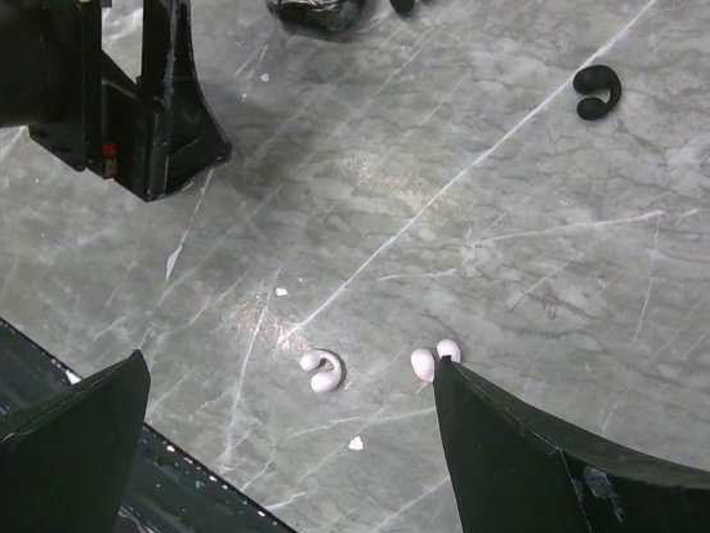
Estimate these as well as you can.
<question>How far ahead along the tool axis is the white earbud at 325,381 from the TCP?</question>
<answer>Around 8.2 cm.</answer>
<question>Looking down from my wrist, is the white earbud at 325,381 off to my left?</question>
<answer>No.</answer>
